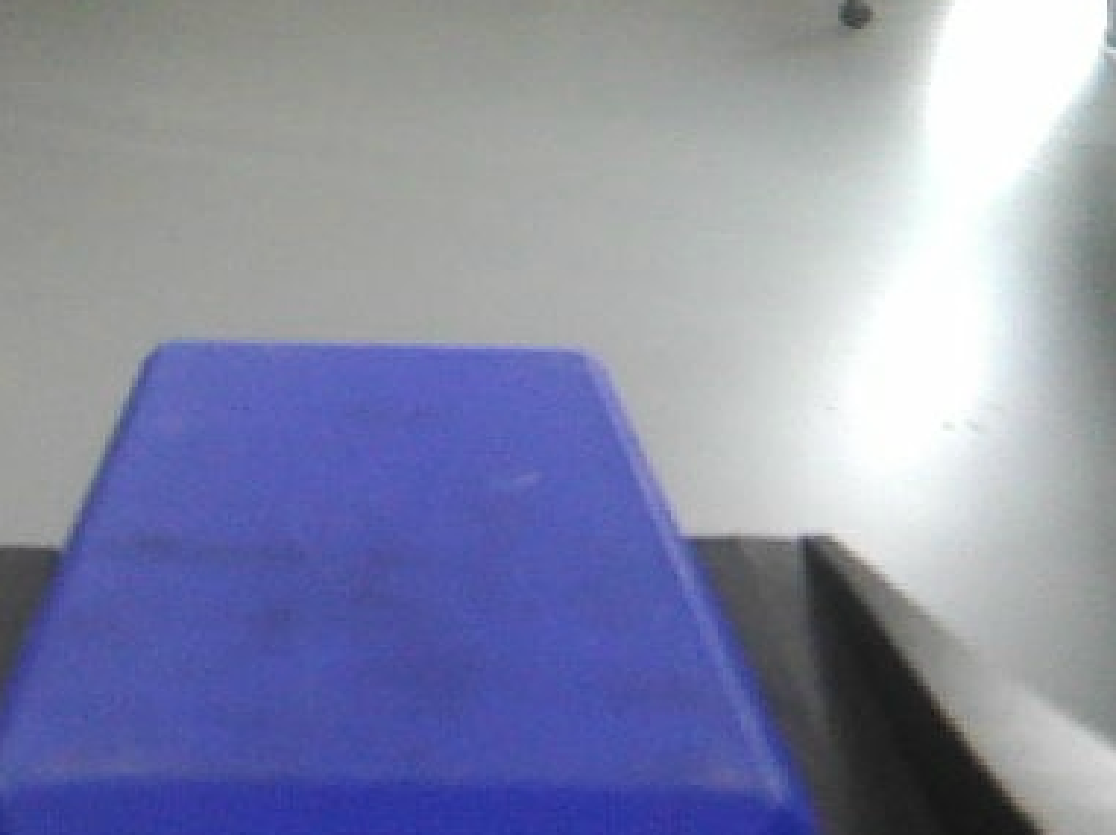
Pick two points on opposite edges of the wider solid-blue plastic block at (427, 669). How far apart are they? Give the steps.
Physical size ≈ 4.0 cm
Edge pixels: (19, 669), (742, 669)
Apparent size = 742 - 19 = 723 px
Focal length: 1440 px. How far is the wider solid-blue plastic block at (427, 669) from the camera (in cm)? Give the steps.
Distance = focal length · physical size / apparent size = 1440 · 4.0 / 723 = 8.0 cm
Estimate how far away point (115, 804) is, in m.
0.071
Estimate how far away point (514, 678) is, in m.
0.081
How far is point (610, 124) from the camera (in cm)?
241.7
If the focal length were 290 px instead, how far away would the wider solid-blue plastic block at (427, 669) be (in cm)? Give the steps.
Distance = focal length · physical size / apparent size = 290 · 4.0 / 723 = 1.6 cm
